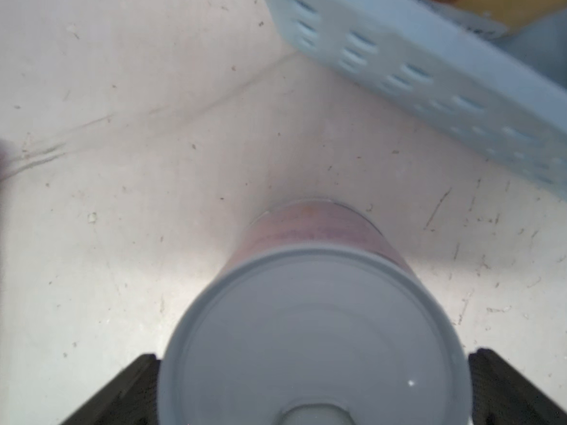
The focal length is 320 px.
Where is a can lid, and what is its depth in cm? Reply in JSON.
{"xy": [313, 378], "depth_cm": 7.9}
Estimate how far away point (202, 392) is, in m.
0.080
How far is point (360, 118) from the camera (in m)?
0.132
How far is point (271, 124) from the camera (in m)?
0.132
